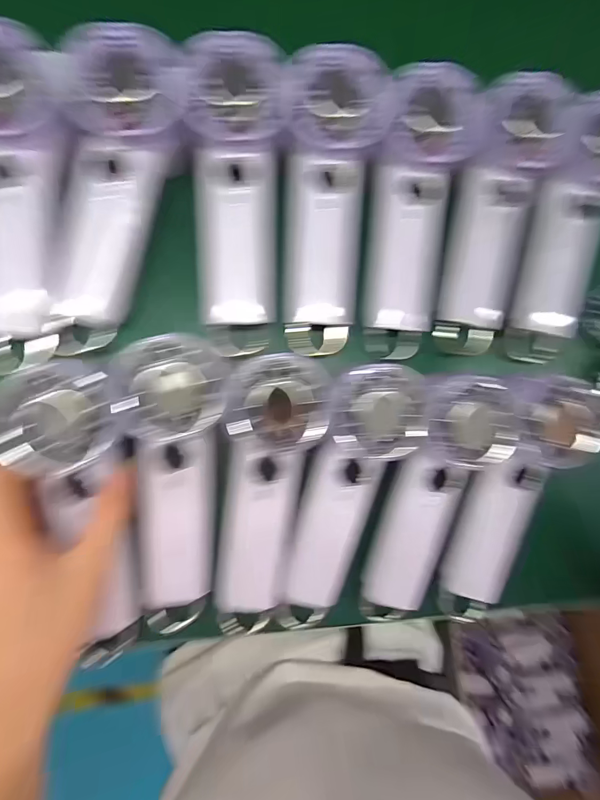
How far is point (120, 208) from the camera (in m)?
0.236
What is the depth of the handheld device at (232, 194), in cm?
25.9
